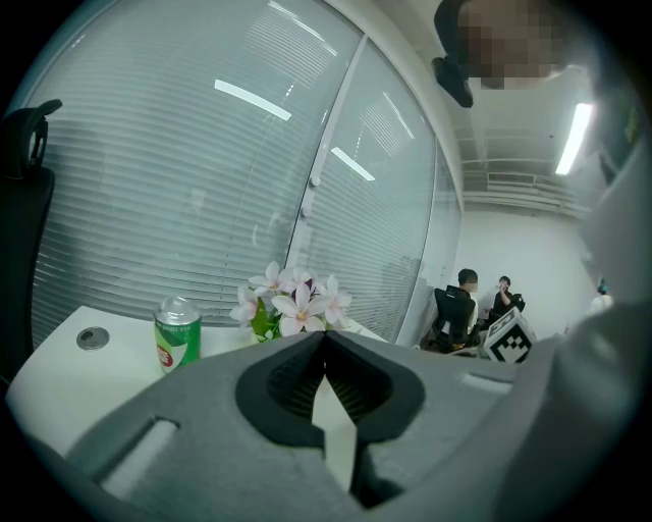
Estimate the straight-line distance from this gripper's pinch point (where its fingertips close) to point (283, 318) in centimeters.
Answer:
7.4

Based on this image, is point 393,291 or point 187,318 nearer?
point 187,318

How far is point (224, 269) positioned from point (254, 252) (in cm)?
8.7

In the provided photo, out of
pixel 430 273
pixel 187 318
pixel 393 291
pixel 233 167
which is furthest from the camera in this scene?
pixel 430 273

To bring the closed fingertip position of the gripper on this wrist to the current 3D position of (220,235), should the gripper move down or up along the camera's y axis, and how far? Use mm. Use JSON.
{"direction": "up", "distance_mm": 110}

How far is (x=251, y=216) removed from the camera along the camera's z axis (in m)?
0.36

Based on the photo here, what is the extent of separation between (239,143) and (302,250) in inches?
13.31

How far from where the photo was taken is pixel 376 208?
650 mm

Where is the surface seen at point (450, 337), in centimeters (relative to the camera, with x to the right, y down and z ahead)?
(150.0, 96.1, 144.5)

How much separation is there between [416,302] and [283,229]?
1.37m

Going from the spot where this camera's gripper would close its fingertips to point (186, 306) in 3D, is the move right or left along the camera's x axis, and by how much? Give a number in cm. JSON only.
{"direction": "left", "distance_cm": 18.9}

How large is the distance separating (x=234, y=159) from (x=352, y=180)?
0.40 meters

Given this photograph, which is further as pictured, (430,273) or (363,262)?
(430,273)

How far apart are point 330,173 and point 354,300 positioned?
52.2cm

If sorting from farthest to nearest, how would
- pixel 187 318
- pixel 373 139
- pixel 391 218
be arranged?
pixel 391 218 → pixel 373 139 → pixel 187 318

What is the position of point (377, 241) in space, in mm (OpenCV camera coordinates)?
(236, -83, 697)

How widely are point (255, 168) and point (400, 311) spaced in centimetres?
122.7

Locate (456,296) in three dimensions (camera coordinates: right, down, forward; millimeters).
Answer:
(1433, 413, 1378)

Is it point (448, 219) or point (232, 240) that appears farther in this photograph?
point (448, 219)

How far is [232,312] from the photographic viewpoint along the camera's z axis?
0.18m

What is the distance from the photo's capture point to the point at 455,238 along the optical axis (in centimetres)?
225.2

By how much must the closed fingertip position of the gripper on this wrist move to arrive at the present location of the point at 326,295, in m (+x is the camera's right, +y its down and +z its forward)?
(-0.009, -0.006, 0.086)

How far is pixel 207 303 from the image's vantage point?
32.5 cm

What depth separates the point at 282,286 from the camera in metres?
0.21

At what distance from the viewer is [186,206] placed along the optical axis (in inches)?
10.32

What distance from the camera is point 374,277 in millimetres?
740

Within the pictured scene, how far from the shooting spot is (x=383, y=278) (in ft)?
2.62
